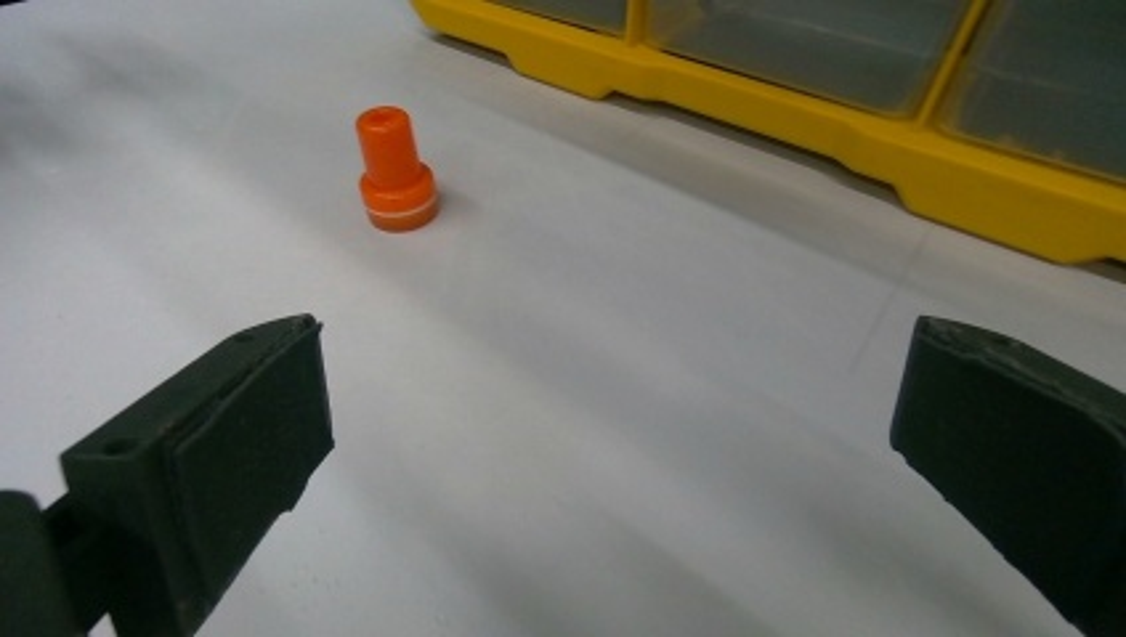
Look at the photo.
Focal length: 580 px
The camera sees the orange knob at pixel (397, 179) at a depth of 19.4 cm.
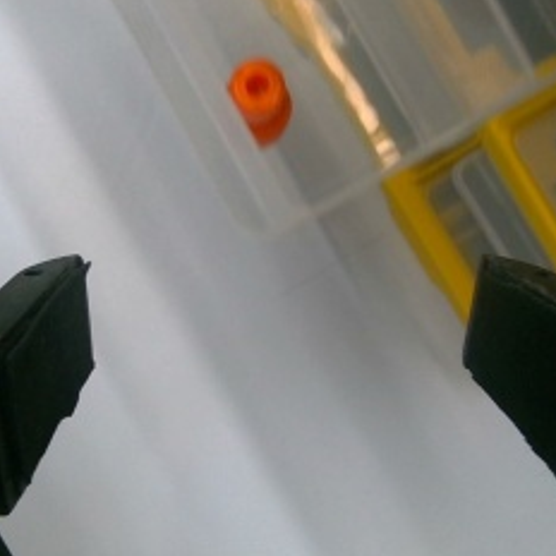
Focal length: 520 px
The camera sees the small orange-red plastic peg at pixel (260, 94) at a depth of 27.7 cm.
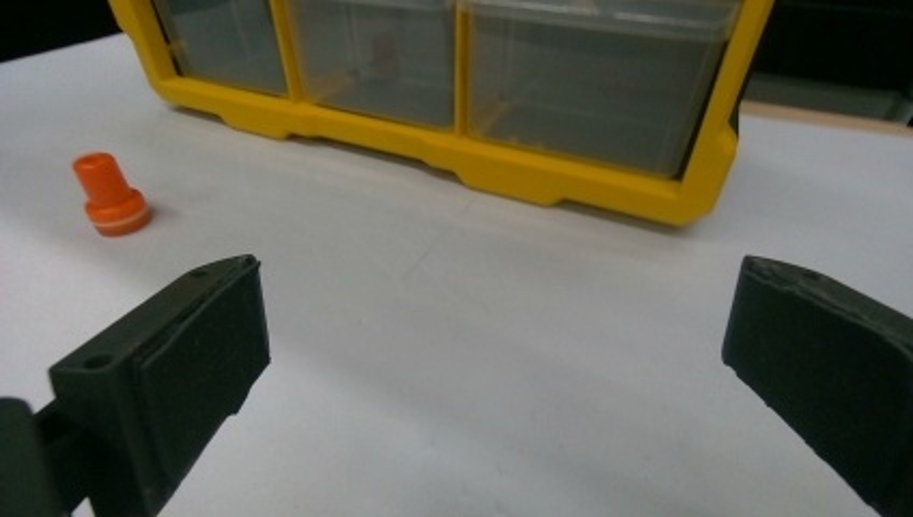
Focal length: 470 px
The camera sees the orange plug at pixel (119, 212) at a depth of 23.1 cm.
